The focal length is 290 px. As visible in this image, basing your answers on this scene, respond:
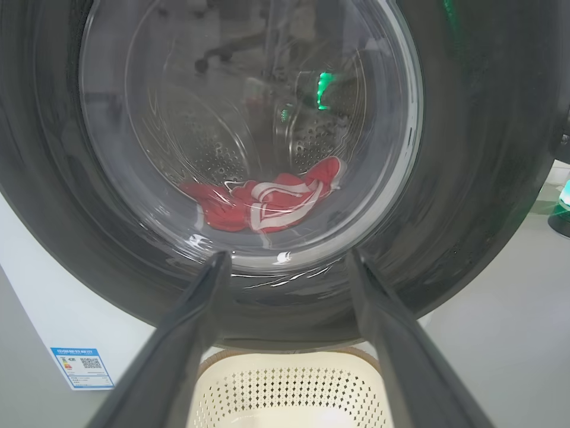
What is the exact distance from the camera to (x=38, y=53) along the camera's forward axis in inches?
9.38

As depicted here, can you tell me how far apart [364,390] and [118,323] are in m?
0.385

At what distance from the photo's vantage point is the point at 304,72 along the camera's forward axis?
0.325 meters

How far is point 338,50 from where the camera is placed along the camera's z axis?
0.992 feet

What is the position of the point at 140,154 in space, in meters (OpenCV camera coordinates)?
(-0.170, -0.069, 0.351)

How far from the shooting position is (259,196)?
413mm

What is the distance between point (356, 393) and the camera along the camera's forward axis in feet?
1.492

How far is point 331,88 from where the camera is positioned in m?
0.331

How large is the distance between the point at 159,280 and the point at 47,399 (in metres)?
0.391

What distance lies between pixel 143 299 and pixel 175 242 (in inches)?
3.03

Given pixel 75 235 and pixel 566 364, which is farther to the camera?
pixel 566 364

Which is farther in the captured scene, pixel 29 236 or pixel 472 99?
pixel 29 236

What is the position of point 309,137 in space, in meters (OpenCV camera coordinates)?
(0.032, -0.098, 0.377)

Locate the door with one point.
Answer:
[482,178]

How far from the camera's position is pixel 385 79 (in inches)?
11.79

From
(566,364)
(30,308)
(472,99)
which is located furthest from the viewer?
(566,364)

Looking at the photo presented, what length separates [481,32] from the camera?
0.220 metres

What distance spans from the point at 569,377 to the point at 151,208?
2.939 ft
